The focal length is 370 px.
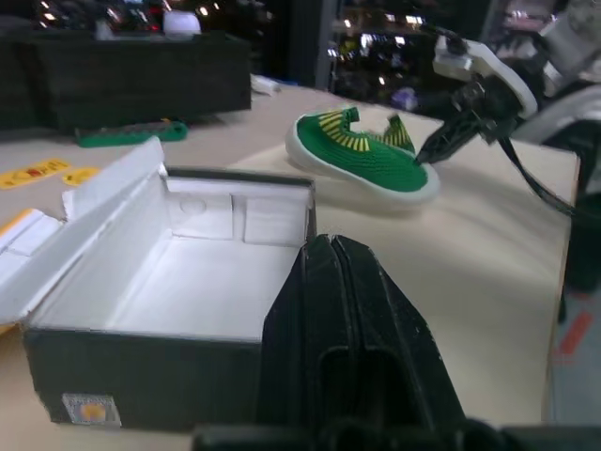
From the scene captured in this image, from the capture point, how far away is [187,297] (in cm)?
25.7

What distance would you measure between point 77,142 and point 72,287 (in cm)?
35.2

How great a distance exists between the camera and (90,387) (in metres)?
0.166

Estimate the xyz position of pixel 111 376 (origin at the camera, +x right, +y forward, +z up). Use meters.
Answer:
(-0.084, 0.162, -0.066)

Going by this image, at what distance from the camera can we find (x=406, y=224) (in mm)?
370

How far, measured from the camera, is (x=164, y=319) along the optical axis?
0.781 feet

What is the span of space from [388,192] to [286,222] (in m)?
0.122

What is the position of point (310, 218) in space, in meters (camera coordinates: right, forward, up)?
(0.007, 0.272, 0.007)

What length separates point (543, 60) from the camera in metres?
0.331

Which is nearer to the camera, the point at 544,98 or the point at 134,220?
the point at 134,220

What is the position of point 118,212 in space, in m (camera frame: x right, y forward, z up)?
(-0.115, 0.232, 0.009)

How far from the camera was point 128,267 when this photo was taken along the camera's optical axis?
0.249 m

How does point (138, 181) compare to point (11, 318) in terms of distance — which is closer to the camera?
point (11, 318)

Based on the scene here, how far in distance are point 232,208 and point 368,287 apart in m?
0.241

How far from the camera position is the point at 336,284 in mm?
70

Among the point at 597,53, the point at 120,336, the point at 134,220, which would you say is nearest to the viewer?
the point at 120,336

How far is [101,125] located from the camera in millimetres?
465

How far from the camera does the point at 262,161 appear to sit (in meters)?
0.465

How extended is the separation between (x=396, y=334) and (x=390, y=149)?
0.343 metres

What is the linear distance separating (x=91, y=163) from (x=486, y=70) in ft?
1.408

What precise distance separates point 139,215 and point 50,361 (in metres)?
0.121

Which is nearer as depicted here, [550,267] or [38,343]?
[38,343]

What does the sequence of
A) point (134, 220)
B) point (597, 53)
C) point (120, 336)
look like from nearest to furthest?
point (120, 336) < point (134, 220) < point (597, 53)
